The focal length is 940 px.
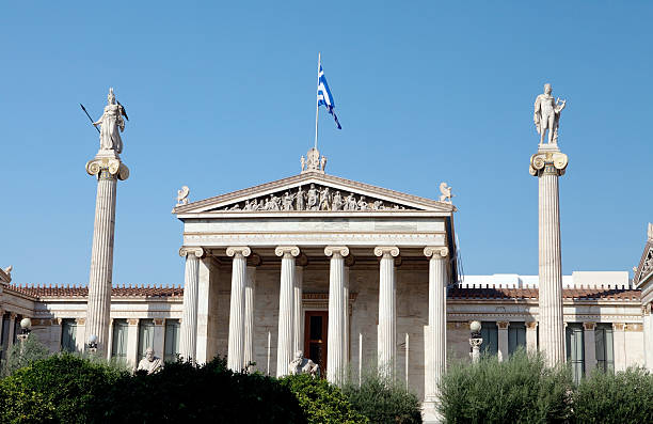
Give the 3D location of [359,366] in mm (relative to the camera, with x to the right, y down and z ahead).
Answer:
(1731, 8231, 49812)

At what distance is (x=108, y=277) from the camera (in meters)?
46.7

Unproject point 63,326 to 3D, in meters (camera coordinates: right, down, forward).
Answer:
(-15.31, 6.65, 54.50)

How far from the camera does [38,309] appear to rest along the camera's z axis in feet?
178

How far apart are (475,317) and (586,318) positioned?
5875 millimetres

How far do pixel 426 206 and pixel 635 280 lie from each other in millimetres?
12794

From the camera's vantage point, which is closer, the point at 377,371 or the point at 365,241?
the point at 377,371

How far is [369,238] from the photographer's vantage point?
46781mm

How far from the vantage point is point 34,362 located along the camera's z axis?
31.8m

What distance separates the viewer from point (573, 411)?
3500 cm

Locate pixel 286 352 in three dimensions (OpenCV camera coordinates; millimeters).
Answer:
(-1964, 6915, 45969)

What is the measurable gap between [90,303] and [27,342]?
12.4 feet

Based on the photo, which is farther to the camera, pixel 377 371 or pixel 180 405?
pixel 377 371

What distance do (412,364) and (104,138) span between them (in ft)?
66.0

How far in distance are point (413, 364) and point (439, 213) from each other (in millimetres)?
8858

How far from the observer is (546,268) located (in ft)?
143

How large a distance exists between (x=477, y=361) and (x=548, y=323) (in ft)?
26.9

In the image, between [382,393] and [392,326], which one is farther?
[392,326]

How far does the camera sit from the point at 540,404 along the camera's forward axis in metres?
33.5

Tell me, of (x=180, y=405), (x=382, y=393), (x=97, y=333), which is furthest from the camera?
(x=97, y=333)

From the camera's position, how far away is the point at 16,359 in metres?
44.7

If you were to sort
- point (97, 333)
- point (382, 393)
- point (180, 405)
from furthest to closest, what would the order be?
point (97, 333)
point (382, 393)
point (180, 405)

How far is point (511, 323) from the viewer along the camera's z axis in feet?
168
